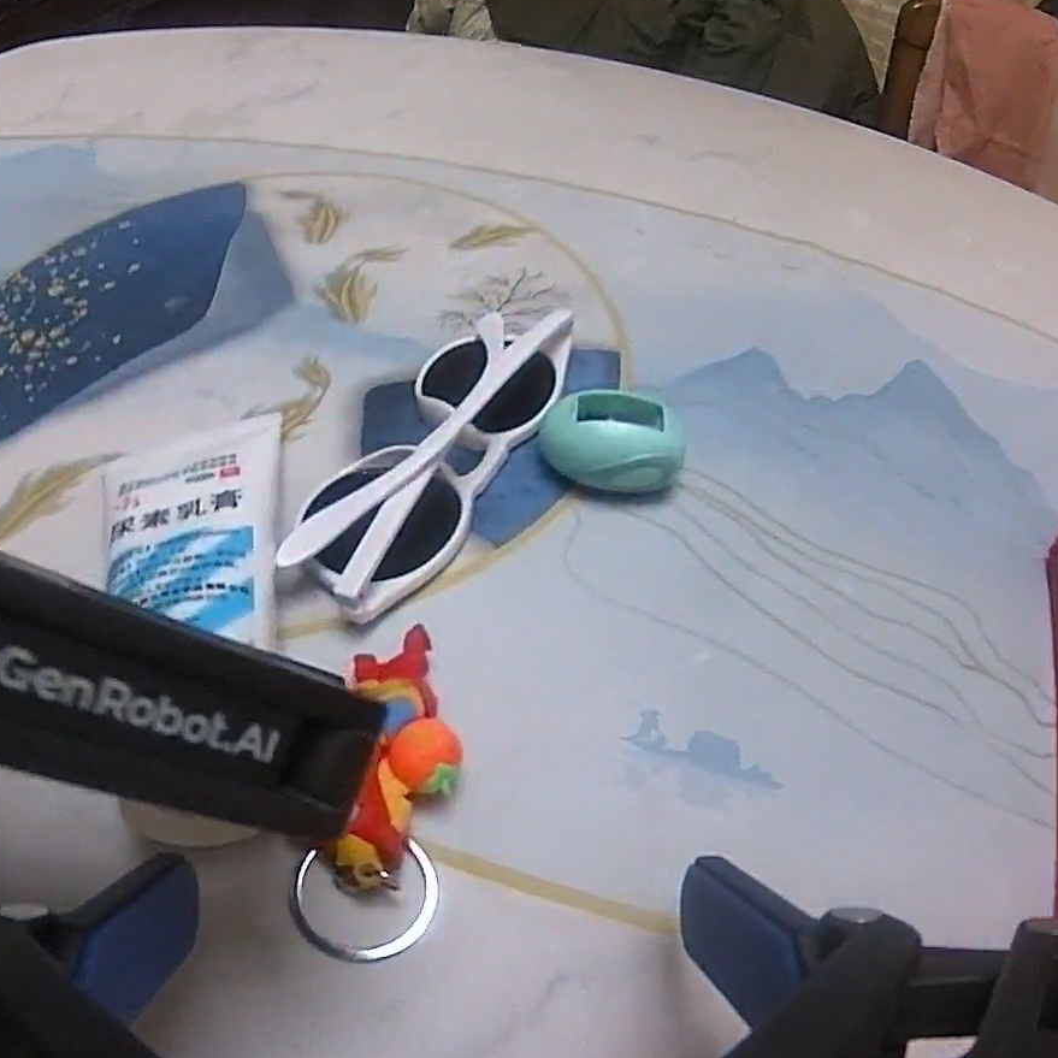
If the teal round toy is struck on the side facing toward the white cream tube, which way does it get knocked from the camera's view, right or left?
right
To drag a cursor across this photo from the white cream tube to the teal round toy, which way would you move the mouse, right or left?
right
